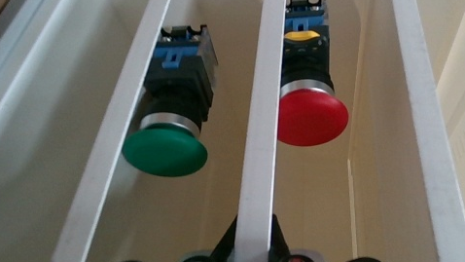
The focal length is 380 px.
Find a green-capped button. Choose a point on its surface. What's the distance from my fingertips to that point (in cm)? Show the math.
Where the fingertips would meet: pixel (256, 235), depth ≈ 16.4 cm
Green-capped button: pixel (161, 151), depth ≈ 16.7 cm
Ahead = object depth − fingertip depth = 16.7 − 16.4 = 0.3 cm
Right of the fingertips ≈ -4.2 cm
Down from the fingertips ≈ -3.6 cm
Distance = √(ahead² + right² + down²) = √(0.3² + (-4.2)² + (-3.6)²) = 5.5 cm
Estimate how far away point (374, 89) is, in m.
0.237
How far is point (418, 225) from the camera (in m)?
0.142
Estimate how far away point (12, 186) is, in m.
0.179
